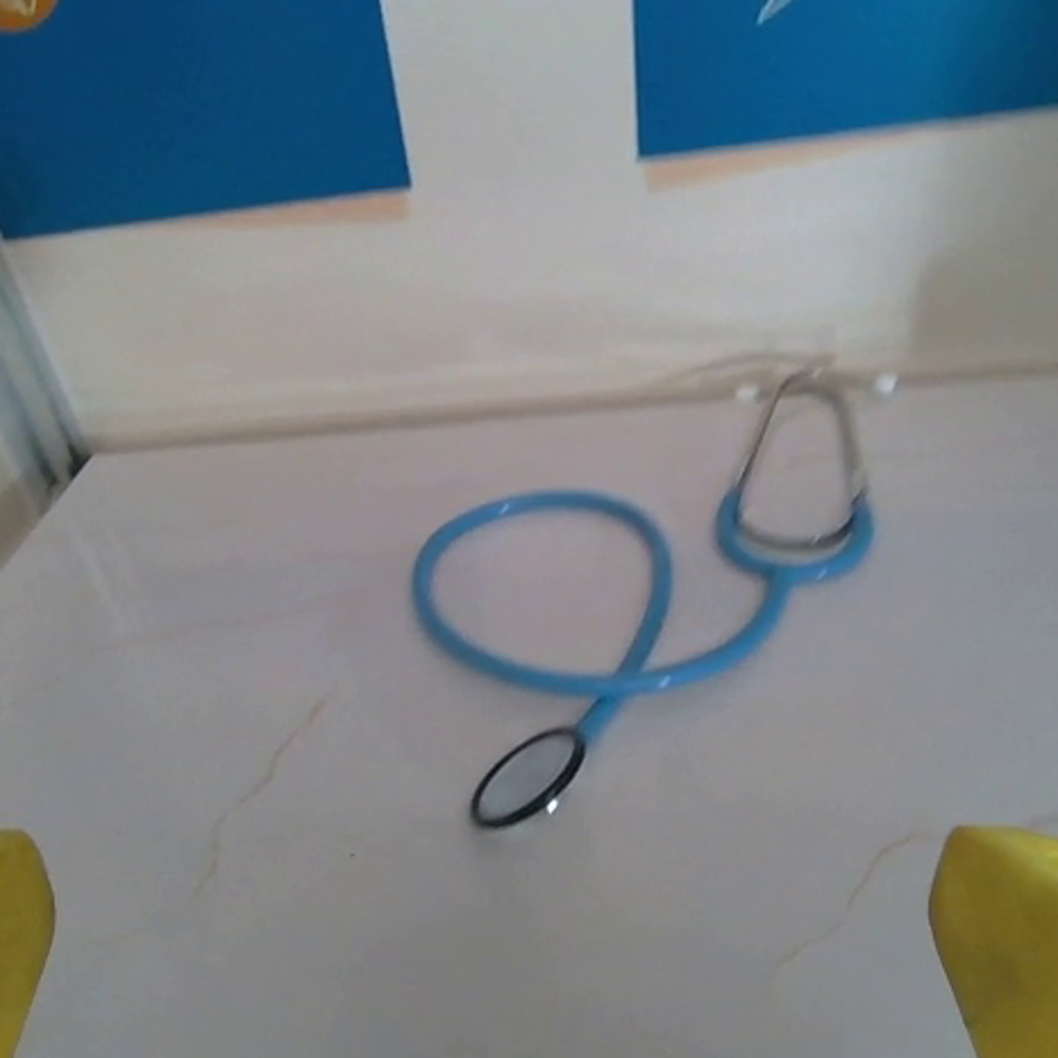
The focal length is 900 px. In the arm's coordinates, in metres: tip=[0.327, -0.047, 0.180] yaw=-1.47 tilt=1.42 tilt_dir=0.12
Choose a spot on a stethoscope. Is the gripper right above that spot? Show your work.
Stethoscope: at (659, 593)
Spot straight below the gripper: below the image
Error right in the image: about 0.057 m
Error up in the image: about 0.244 m
Image right, in the arm's axes = (cos(yaw), sin(yaw)) = (cos(-1.47), sin(-1.47)) = (0.101, -0.995)
Image up, in the arm's axes = (-sin(yaw), cos(yaw)) = (0.995, 0.101)
Move = error right * image right + error up * image up = 0.057 * (0.101, -0.995) + 0.244 * (0.995, 0.101) = (0.249, -0.032) m
New position = tip + move = (0.327, -0.047) + (0.249, -0.032) = (0.576, -0.079) m
Length of the move = sqrt(0.249^2 + (-0.032)^2) = 0.251 m
Lined up (within 0.02 m)? 0.251 >= 0.02, so no
